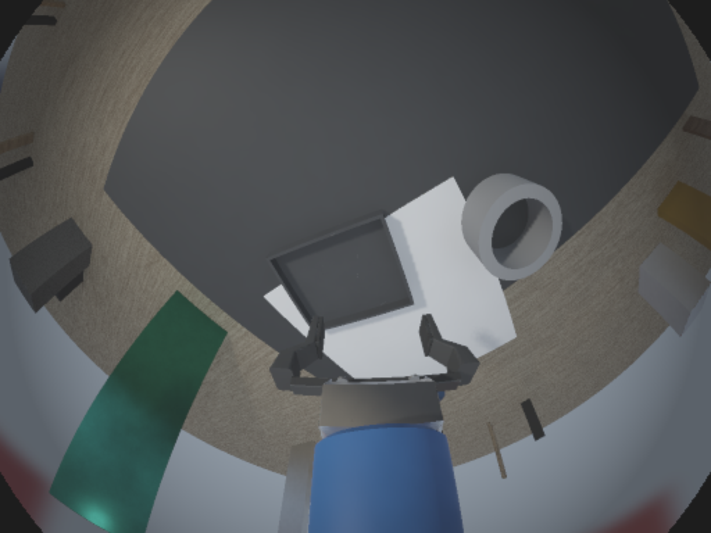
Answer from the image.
[request] is pixel (142, 154) further away than 5 inches from cam
[reply] yes
[request] Say which is more distant from the camera: pixel (175, 312) or the tray seen at (343, 272).
[reply] pixel (175, 312)
[request] Would you say pixel (217, 204) lies more than 5 inches from where the camera is?
[reply] yes
[request] What's the as-the-crow-flies distance from the tray seen at (343, 272) to pixel (454, 6) (inches)? Roughly is fine.
[reply] 12 inches
[request] Quick one: how much further out is pixel (513, 371) than pixel (561, 249) (inches)? Roughly is fine.
[reply] 23 inches
[request] How far away does pixel (595, 296) sit from the point where this was shot (inches)? Roughly is fine.
[reply] 54 inches
[request] If I drew a straight line from pixel (561, 249) to pixel (513, 371), how long would it be (inches)? Roughly is fine.
[reply] 45 inches
